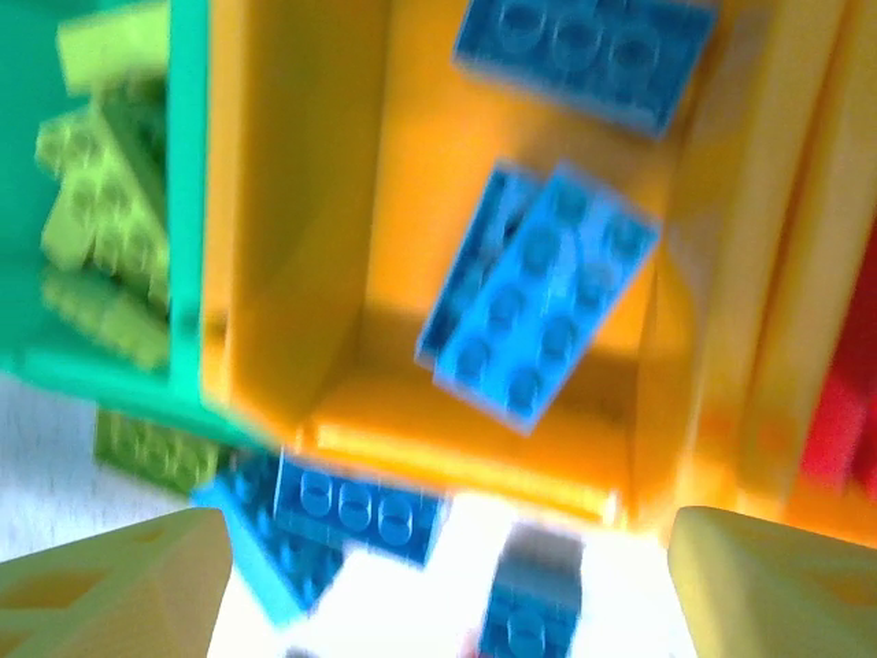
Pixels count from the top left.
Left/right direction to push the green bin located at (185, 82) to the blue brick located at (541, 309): right.
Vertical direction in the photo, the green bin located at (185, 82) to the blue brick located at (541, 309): down.
